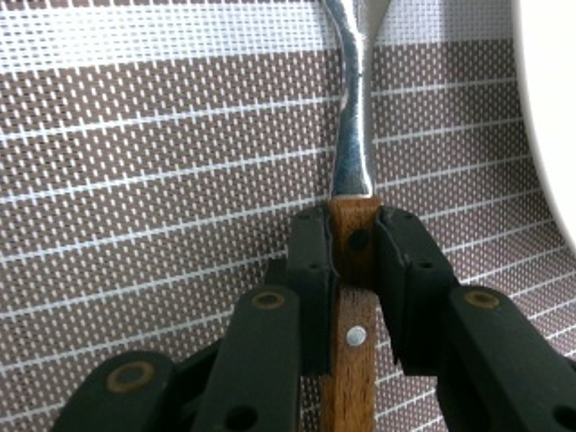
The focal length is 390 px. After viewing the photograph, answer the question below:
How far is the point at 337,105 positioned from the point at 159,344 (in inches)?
3.01

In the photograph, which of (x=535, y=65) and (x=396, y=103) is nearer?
(x=535, y=65)

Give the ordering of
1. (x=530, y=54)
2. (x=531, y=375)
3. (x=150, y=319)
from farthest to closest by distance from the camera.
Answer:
(x=150, y=319) > (x=530, y=54) > (x=531, y=375)

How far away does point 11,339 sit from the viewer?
92mm

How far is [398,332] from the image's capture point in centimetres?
7.6

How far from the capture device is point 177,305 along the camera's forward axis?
0.332 feet

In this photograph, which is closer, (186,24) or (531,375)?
(531,375)

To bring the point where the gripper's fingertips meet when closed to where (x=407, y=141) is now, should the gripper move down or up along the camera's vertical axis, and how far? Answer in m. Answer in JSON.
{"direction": "up", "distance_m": 0.030}

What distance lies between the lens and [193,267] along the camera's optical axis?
0.100 metres

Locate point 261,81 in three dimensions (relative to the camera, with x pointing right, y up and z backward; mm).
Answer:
(-6, 32, -94)

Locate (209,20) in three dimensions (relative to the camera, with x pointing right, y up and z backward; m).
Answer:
(-0.017, 0.044, -0.088)

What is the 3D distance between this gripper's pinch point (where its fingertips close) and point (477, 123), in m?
0.055

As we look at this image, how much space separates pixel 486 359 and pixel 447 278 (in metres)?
0.019

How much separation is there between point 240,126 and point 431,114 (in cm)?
5.6

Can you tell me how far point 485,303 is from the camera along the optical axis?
0.067 metres

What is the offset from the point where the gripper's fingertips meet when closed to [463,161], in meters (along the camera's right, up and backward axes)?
(0.037, 0.026, -0.006)

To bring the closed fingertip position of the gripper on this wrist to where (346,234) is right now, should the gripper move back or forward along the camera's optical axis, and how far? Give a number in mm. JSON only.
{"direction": "back", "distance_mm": 24}

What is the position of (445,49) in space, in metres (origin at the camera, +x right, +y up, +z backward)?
(0.045, 0.047, -0.107)

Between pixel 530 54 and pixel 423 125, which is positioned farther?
pixel 423 125

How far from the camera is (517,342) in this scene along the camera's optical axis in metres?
0.058

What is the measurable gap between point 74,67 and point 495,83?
11.2 cm

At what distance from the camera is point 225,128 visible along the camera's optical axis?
0.094 meters

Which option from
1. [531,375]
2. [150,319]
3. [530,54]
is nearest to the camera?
[531,375]

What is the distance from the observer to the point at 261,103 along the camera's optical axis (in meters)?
0.095

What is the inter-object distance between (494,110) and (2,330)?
0.468 ft

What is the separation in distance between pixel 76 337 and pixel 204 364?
4.5cm

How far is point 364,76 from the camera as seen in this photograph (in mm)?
92
